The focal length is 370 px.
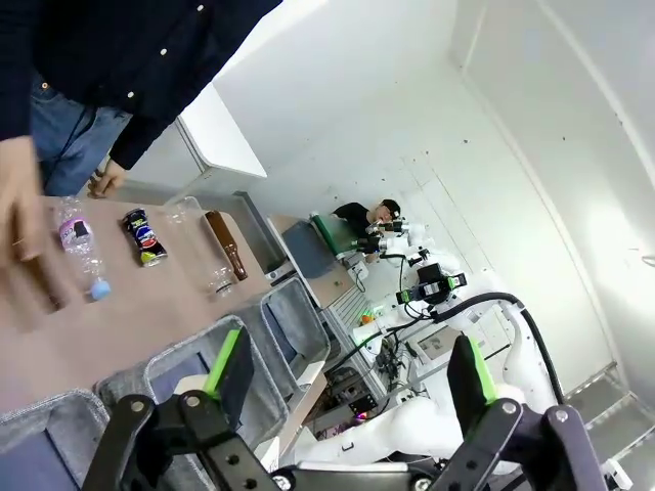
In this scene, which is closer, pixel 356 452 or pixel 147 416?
pixel 147 416

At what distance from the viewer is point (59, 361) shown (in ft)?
1.31

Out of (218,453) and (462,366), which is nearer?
(218,453)

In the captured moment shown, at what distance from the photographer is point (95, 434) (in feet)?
0.97

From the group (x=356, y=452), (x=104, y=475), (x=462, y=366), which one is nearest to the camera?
(x=104, y=475)

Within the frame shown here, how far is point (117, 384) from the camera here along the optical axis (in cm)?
37.7

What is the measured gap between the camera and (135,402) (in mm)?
87

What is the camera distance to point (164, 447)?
0.284 feet

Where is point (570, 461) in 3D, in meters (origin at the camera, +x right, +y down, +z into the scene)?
(0.059, 0.049, 0.063)

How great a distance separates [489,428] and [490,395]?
0.02 m

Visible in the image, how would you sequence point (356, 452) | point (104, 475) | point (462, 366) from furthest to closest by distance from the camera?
1. point (356, 452)
2. point (462, 366)
3. point (104, 475)

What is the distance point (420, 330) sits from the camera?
137.8 centimetres

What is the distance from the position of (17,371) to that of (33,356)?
0.04 meters

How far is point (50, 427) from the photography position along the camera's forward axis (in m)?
0.28

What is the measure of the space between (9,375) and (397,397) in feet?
3.81

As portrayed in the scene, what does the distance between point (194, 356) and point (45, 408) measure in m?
0.37

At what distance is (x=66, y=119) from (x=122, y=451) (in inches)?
26.28

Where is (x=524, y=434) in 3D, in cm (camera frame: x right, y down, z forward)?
(5.5, 4.8, 8.0)

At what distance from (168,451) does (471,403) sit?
9.1 cm

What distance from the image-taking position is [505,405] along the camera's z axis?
8.4 centimetres

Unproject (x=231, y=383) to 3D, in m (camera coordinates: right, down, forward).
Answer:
(-0.028, 0.041, 0.111)

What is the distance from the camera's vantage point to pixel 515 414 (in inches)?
3.22
